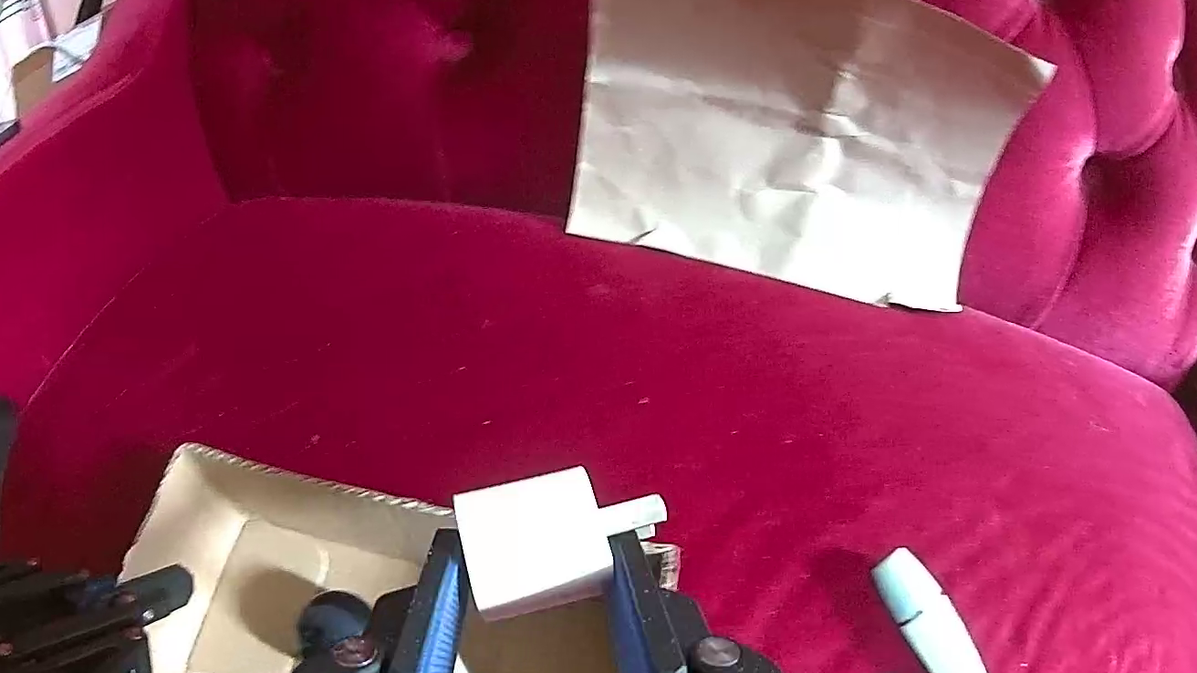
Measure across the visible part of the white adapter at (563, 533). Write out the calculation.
Physical span: about 2.8 cm
Opposite edges: (550, 472), (579, 600)
Span in the image = sqrt((579 - 550)^2 + (600 - 472)^2) = 131 px
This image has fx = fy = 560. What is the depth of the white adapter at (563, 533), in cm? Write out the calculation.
Distance = focal length * physical span / span in the image = 560 * 2.8 / 131 = 12.0 cm
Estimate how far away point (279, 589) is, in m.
0.243
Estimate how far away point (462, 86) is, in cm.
38.4
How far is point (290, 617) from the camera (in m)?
0.235
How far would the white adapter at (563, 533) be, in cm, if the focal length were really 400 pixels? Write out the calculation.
Distance = focal length * physical span / span in the image = 400 * 2.8 / 131 = 8.5 cm
